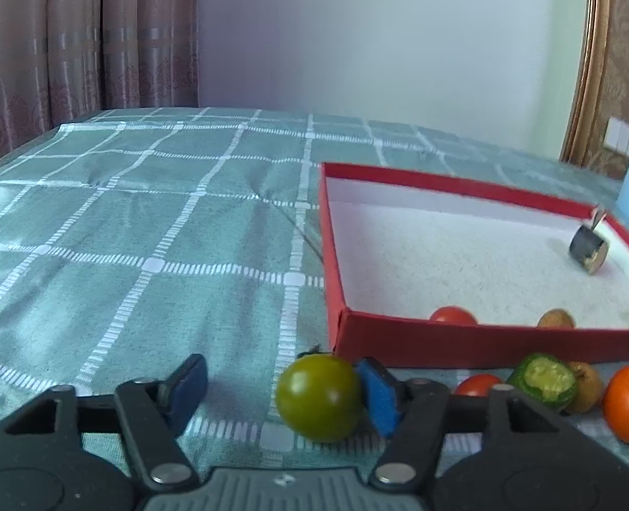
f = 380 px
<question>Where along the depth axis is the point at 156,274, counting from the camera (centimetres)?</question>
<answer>21.8 centimeters</answer>
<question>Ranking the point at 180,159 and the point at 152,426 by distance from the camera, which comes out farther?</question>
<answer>the point at 180,159</answer>
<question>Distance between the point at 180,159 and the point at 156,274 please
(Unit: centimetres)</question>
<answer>20.8 centimeters</answer>
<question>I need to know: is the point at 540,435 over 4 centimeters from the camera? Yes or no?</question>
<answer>yes</answer>
